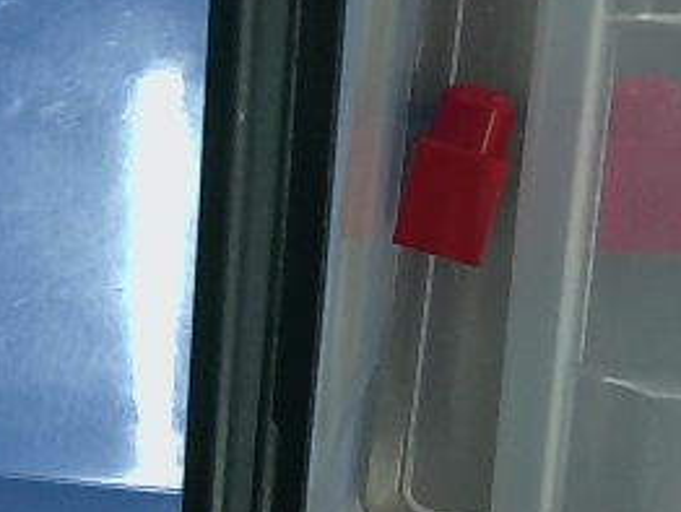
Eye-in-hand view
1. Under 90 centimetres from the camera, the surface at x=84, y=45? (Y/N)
Y
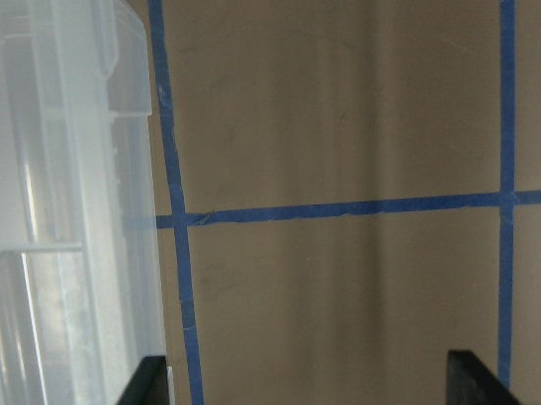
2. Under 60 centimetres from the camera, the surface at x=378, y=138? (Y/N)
Y
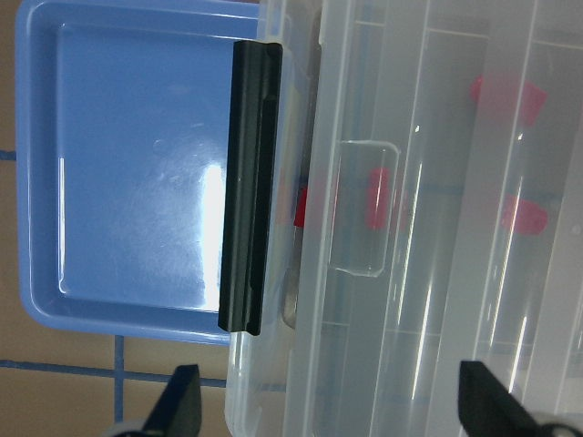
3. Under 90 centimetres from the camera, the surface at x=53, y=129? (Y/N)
Y
